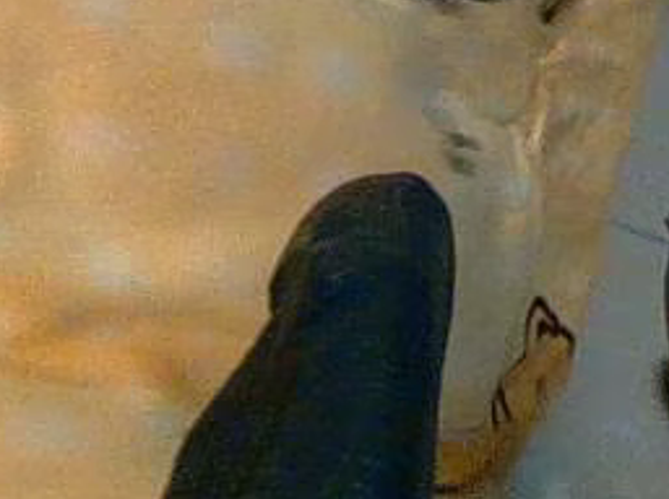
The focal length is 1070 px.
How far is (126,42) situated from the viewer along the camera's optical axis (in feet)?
0.675

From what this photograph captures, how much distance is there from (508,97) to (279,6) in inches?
5.74

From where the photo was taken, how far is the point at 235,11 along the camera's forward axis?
21.7cm

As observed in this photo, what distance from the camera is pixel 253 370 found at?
76mm

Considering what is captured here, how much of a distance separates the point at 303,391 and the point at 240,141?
0.519ft

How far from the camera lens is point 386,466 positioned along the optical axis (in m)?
0.066

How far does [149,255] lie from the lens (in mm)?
225

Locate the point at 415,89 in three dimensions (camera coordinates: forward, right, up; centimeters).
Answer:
(26.6, 2.1, 4.0)

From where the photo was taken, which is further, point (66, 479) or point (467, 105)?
point (467, 105)

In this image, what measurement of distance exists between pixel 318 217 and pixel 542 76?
1.075 ft

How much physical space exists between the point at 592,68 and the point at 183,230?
0.293m

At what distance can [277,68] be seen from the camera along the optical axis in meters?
0.226

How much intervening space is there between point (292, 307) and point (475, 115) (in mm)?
239

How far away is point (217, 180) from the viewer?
0.227m

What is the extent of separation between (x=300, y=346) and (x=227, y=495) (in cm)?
1.2

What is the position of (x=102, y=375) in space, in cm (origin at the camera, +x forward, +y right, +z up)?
(23.3, -4.7, -2.6)

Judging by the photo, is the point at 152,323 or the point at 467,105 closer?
the point at 152,323

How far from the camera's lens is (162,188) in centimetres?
22.1

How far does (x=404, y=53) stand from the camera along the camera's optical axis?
0.262 meters

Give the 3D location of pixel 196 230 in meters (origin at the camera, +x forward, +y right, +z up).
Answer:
(0.229, -0.028, 0.004)
